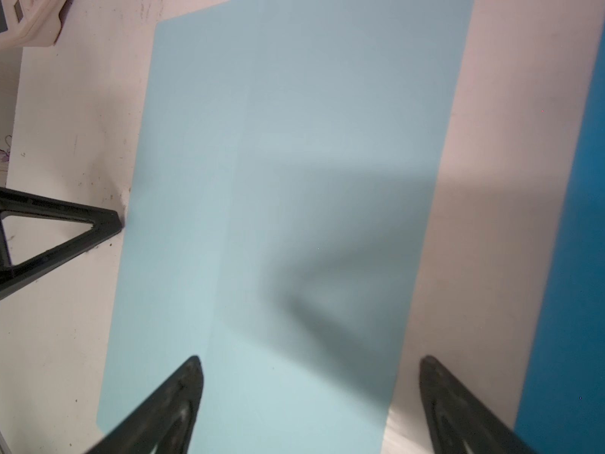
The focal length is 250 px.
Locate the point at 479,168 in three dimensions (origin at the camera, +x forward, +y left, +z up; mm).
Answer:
(94, -66, 20)

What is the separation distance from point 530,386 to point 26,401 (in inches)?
17.78

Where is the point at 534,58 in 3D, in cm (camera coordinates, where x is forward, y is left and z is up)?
(8.7, -8.1, 5.5)

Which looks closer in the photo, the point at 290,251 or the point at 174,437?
the point at 174,437

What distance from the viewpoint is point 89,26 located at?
24.9 centimetres

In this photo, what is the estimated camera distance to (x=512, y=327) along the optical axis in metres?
0.088

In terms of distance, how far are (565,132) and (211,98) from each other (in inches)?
6.65

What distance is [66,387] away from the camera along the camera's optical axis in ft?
0.795

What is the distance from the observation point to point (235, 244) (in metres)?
0.145

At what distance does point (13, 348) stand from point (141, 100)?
0.338m

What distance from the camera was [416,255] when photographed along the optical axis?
0.103 metres

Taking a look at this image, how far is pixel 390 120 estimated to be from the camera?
0.108 metres

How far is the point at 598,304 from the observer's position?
78 mm

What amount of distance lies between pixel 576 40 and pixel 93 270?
0.318 metres

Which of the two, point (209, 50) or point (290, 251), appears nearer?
point (290, 251)

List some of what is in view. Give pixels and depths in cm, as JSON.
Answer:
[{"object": "calculator", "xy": [15, 19], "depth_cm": 26.7}]

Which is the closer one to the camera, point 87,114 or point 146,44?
point 146,44

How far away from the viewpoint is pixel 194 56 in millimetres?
169
